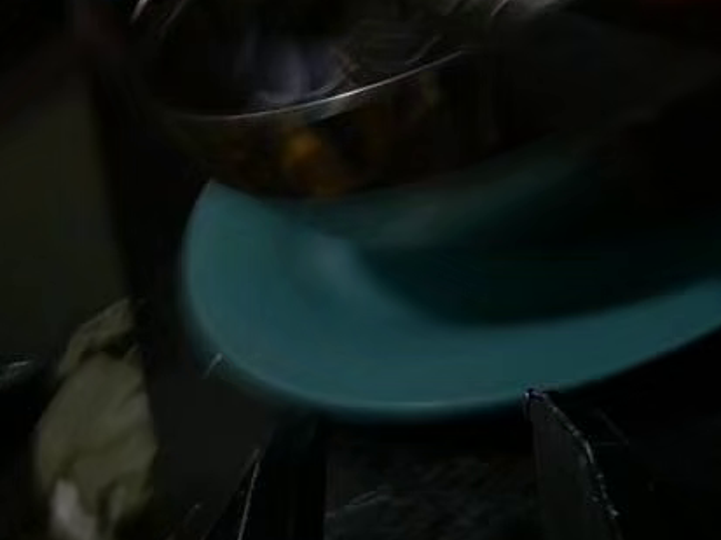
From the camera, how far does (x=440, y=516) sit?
0.479 ft

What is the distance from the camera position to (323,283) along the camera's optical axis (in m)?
0.201

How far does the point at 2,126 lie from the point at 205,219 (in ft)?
2.534

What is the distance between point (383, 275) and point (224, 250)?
52 millimetres

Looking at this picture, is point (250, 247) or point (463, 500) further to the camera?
point (250, 247)

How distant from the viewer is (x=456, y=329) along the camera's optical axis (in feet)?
0.542

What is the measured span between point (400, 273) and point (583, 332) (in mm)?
65

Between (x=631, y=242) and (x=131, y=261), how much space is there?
202mm

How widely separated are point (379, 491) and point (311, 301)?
0.193 ft

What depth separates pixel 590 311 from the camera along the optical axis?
0.145 metres

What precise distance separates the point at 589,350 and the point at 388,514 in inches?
2.25

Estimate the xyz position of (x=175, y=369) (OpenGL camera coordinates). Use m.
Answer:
(-0.060, -0.032, -0.227)

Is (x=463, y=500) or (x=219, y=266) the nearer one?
(x=463, y=500)

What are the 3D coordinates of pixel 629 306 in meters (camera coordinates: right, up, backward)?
(0.054, -0.007, -0.140)

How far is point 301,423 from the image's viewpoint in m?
0.098

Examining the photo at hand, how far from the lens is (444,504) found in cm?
14.8

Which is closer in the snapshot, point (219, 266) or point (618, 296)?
point (618, 296)

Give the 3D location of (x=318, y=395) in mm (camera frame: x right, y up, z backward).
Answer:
(-9, -28, -154)

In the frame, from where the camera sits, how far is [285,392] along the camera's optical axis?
0.526 ft

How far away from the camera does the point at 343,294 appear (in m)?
0.196

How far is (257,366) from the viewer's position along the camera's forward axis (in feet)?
0.563
